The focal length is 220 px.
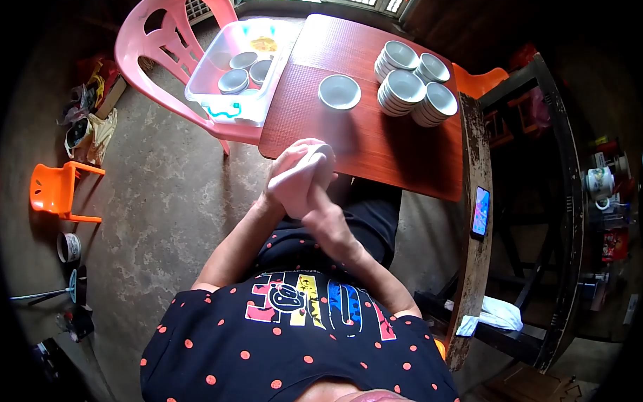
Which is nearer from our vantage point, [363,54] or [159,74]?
[363,54]

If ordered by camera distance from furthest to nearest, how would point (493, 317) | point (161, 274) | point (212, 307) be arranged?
point (161, 274), point (493, 317), point (212, 307)

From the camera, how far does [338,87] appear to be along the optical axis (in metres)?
0.469

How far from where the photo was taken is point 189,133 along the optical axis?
1.005 meters

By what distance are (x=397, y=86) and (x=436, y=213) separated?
919 mm

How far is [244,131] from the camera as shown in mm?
622

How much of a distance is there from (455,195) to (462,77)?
0.970 meters

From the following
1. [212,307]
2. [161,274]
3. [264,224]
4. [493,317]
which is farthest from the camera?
[161,274]

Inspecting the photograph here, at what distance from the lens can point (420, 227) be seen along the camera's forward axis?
1110 mm

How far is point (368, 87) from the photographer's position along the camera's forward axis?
21.40 inches

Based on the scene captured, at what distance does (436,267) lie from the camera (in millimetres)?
1051

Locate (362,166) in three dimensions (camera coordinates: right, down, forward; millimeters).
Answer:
(98, -83, 512)

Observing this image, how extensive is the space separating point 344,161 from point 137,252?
3.985 feet

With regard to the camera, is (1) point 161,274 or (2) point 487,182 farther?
(1) point 161,274

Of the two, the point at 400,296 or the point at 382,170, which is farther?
the point at 382,170

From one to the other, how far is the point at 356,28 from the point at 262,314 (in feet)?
2.697

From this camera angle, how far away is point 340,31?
1.818ft

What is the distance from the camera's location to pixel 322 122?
519 mm

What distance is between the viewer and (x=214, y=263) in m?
0.330

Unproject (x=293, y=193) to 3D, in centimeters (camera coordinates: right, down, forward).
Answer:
(-3.8, -1.0, 29.1)

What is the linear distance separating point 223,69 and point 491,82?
4.516 feet

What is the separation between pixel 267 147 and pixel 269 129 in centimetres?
4.9

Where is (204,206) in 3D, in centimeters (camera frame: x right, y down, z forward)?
(-59.4, 2.9, 98.3)
